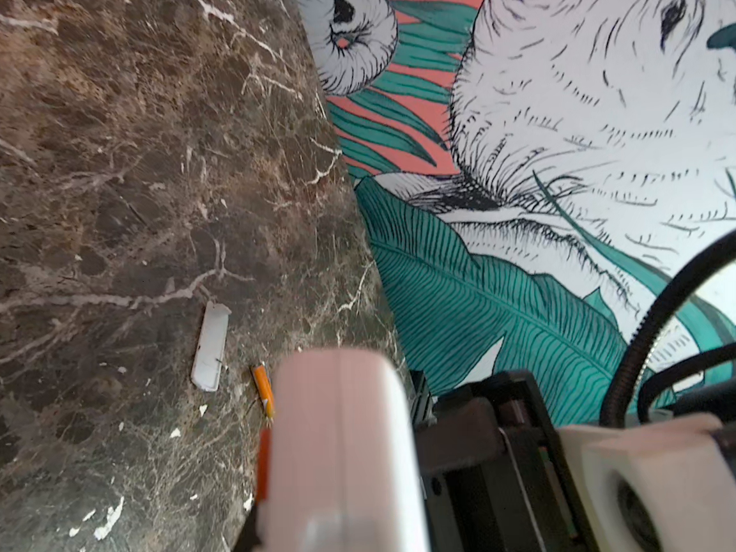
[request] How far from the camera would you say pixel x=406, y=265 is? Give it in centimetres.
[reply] 79.3 cm, roughly.
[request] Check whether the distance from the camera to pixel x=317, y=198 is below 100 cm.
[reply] Yes.
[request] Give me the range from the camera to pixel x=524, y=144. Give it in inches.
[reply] The camera is 27.4 in from pixel x=524, y=144.
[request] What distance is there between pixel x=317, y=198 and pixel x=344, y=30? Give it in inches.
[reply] That's roughly 13.0 in.
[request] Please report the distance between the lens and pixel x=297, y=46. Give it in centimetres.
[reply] About 61.1 cm from the camera.
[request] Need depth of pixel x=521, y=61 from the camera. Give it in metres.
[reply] Roughly 0.667 m.
